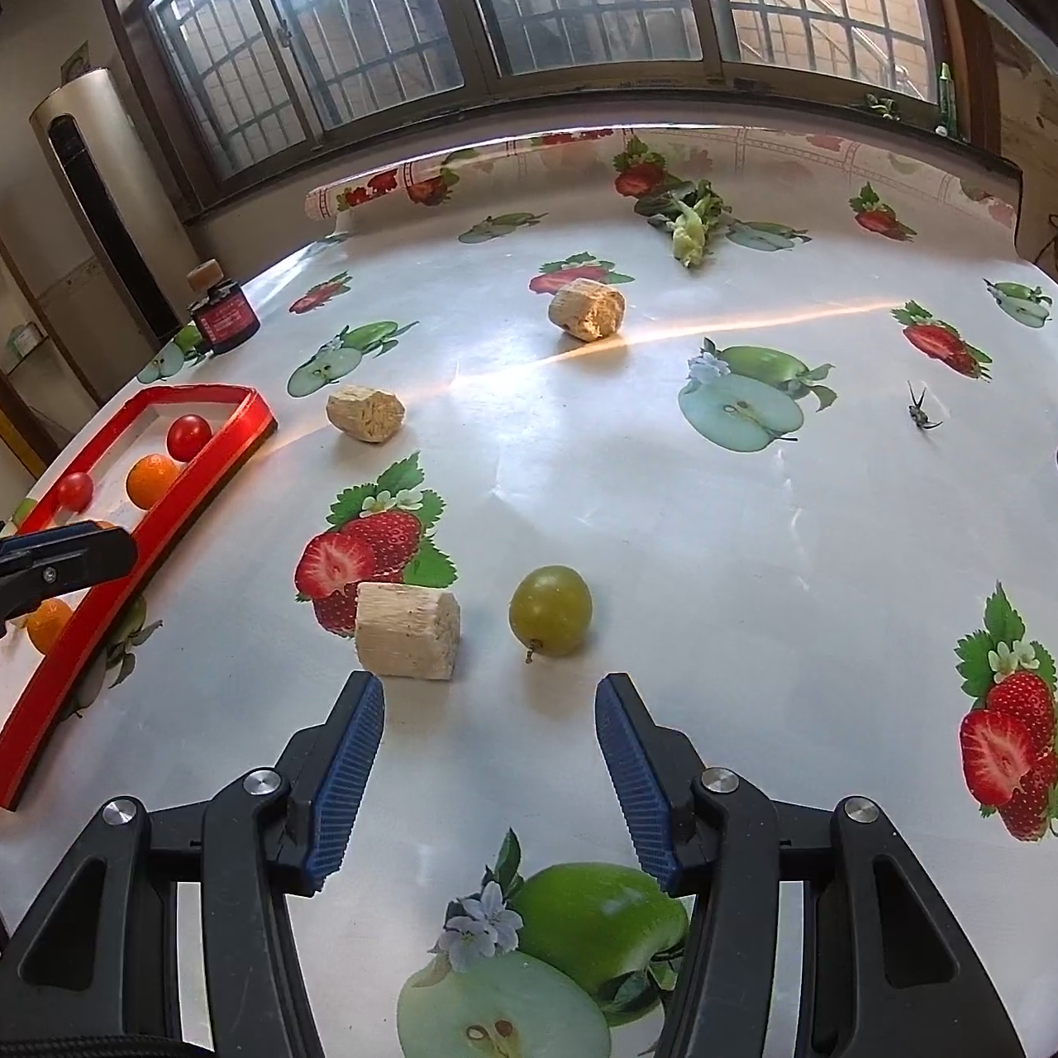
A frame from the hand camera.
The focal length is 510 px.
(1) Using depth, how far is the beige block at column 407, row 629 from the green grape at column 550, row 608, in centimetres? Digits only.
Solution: 4.3
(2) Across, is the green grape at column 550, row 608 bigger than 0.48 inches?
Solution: Yes
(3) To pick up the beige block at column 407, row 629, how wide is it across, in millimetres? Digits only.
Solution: 34
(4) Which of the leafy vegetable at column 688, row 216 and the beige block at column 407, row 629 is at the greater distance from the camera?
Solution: leafy vegetable
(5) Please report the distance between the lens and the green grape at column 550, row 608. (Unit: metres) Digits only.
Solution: 0.149
